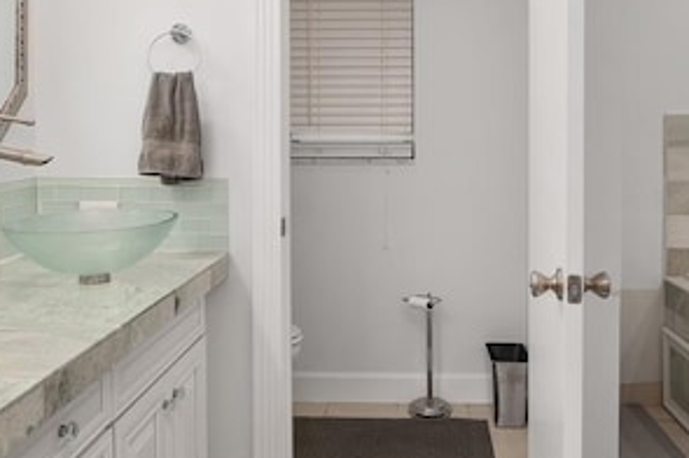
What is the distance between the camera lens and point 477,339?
10.5ft

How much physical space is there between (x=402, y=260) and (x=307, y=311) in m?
0.50

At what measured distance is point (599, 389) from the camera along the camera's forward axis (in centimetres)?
214

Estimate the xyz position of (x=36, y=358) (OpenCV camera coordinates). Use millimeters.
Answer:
(-527, 214, 1287)

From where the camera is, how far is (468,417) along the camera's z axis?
121 inches

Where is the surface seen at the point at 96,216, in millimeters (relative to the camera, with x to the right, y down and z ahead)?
(-687, -47, 2015)

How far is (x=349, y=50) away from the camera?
309 cm

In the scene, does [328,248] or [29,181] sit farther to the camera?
[328,248]

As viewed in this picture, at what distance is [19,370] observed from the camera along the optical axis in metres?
1.23

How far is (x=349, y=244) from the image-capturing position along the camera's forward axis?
127 inches

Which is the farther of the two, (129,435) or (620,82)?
(620,82)

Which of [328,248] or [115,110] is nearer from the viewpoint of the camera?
[115,110]

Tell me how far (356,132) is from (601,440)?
1641mm

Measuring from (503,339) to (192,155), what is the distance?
1759mm

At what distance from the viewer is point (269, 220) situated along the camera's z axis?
220 centimetres

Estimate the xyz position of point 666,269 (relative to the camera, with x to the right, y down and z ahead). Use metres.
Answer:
(1.45, 0.18, 3.05)

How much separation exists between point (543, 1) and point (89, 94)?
1.42 metres

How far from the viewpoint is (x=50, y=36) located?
219cm

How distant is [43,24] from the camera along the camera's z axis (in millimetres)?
2189

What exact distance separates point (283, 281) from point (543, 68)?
1.06 metres

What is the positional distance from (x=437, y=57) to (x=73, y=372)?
221cm

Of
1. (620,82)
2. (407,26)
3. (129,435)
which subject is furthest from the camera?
(407,26)

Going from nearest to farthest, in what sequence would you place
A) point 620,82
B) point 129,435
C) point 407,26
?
point 129,435 → point 620,82 → point 407,26
